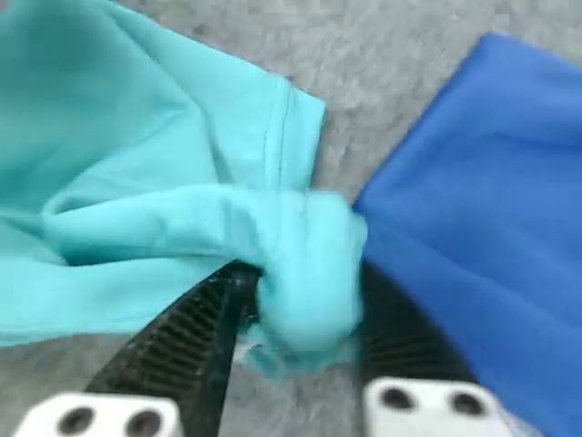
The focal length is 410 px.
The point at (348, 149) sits 0.205 meters from the camera.
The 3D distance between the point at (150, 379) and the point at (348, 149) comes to 0.149 meters.
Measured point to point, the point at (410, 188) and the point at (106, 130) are 0.128 meters apart.
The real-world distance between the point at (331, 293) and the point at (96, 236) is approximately 0.086 meters.
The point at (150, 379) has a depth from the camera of 0.085 meters.
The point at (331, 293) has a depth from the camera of 0.124 meters.
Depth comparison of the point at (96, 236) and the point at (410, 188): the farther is the point at (410, 188).
